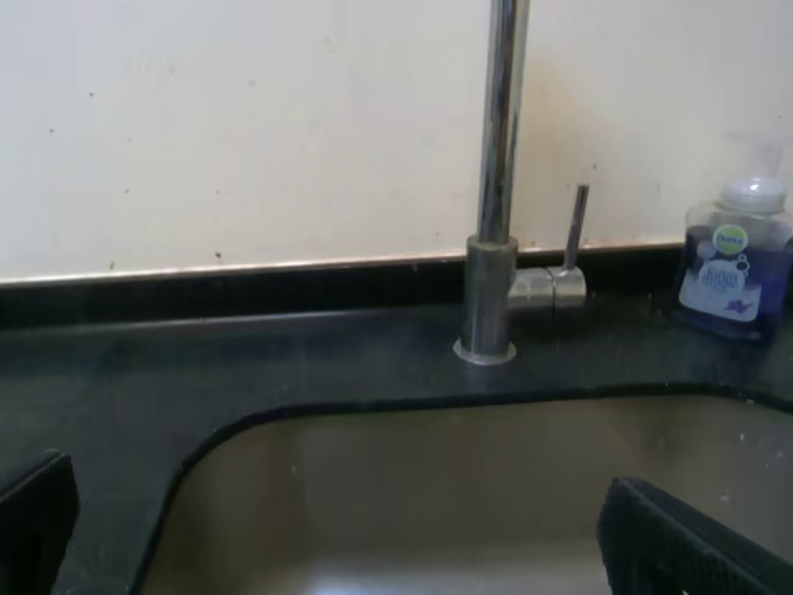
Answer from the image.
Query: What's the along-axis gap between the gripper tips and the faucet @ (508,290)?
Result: 11.4 inches or so.
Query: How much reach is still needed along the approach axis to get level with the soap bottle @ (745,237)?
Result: Looks like 12.4 inches.
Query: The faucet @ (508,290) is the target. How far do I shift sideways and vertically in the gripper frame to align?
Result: Go 4.7 inches right and 4.1 inches down.
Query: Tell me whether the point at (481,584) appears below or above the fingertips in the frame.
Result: In the frame, the point at (481,584) is below the fingertips.
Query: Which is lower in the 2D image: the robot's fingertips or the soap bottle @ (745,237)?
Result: The robot's fingertips are lower in the 2D image.
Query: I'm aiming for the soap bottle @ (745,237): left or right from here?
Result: Hmm, right.
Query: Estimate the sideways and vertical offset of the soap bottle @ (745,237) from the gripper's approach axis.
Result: Shift 11.9 inches right and 2.8 inches down.
